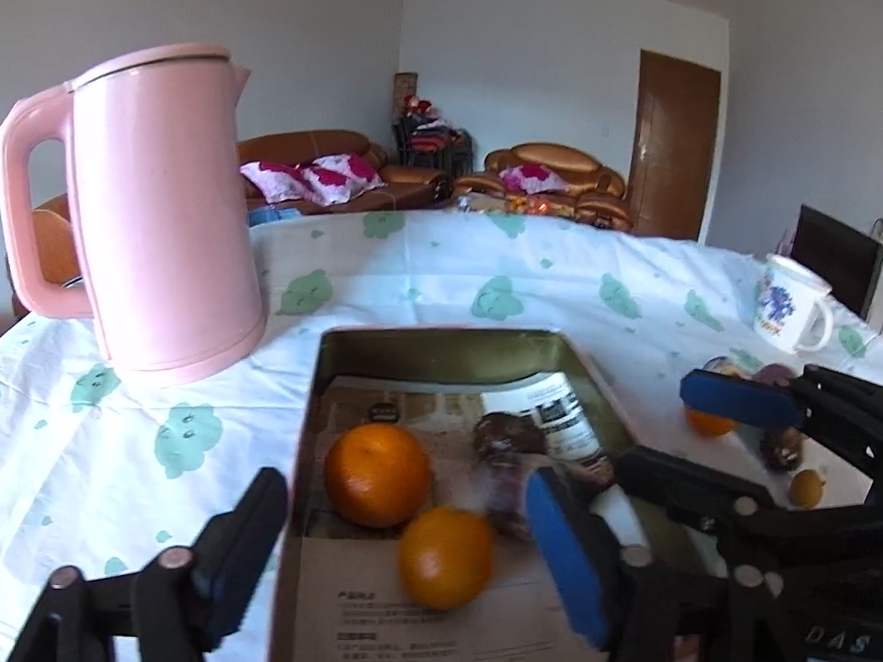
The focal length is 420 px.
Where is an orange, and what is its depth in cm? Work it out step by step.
Location: (377, 473)
Edge pixels: (324, 475), (431, 475)
Apparent span = 431 - 324 = 107 px
Physical span ~ 4.5 cm
Depth = focal length * physical span / apparent span = 420 * 4.5 / 107 = 17.7 cm
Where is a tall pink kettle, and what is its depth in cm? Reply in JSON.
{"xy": [143, 127], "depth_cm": 17.9}
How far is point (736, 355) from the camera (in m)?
0.319
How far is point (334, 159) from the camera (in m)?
2.737
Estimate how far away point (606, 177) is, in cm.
314.1
